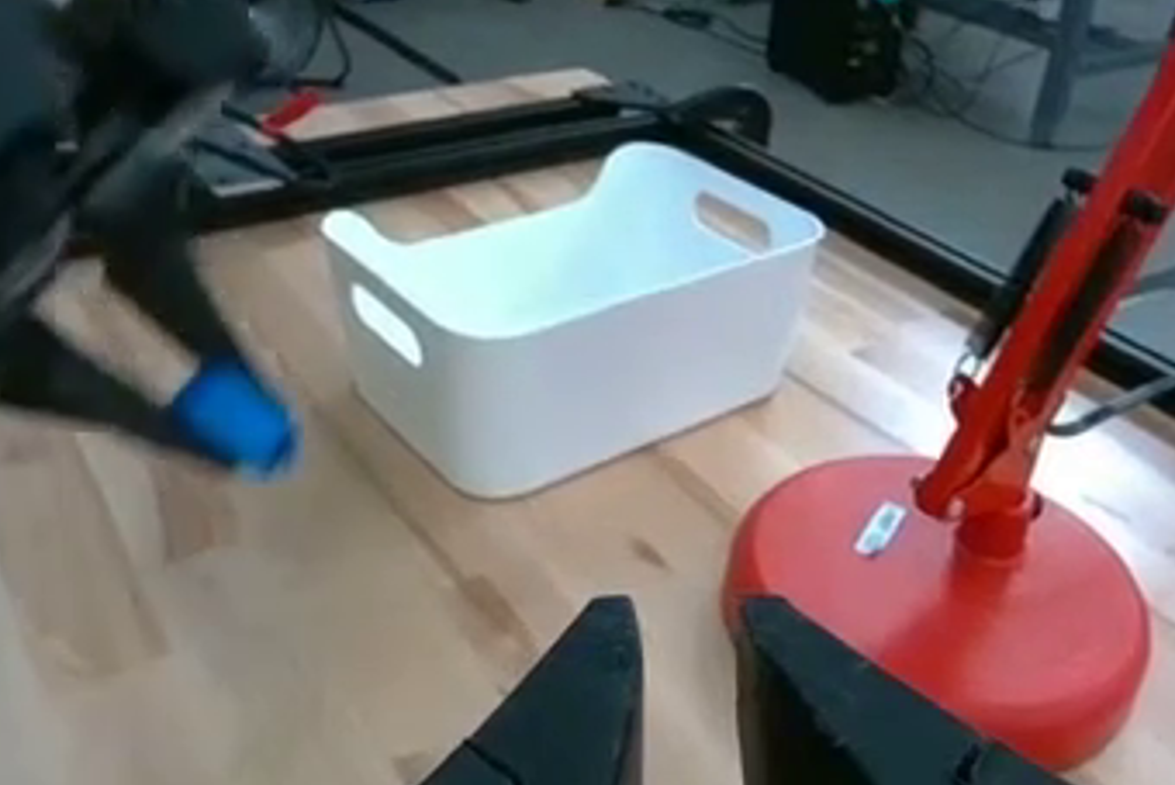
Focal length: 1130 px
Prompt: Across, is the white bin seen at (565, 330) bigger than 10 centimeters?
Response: yes

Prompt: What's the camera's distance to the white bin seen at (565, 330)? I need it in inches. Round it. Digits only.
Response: 17

